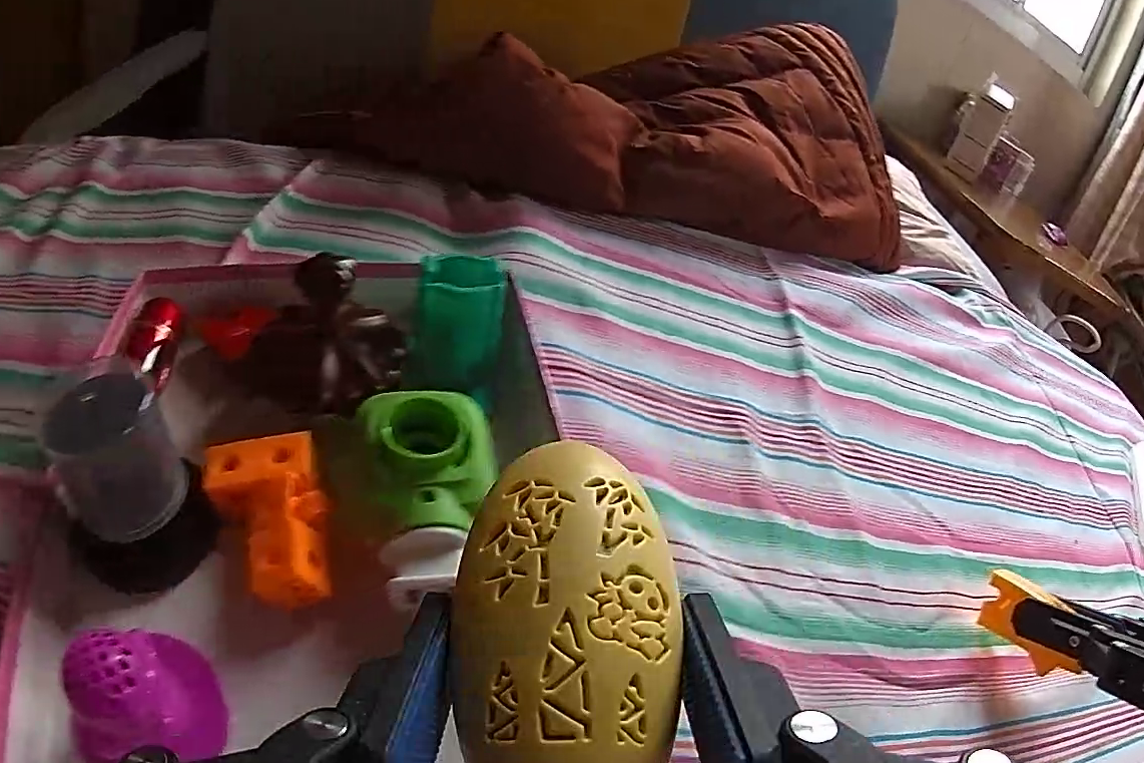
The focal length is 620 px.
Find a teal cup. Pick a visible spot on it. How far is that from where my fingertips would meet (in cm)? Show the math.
Where the fingertips would meet: pixel (565, 603), depth ≈ 13.1 cm
Teal cup: pixel (461, 320), depth ≈ 23.8 cm
Ahead = object depth − fingertip depth = 23.8 − 13.1 = 10.7 cm
Right of the fingertips ≈ -4.1 cm
Down from the fingertips ≈ -8.3 cm
Distance = √(ahead² + right² + down²) = √(10.7² + (-4.1)² + (-8.3)²) = 14.1 cm
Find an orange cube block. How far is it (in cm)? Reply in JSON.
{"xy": [277, 527], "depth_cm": 17.7}
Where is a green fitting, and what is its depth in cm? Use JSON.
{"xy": [421, 457], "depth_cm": 18.7}
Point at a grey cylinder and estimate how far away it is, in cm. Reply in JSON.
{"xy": [115, 460], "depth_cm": 14.2}
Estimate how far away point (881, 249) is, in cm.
51.2
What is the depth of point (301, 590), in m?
0.174
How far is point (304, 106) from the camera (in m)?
0.816
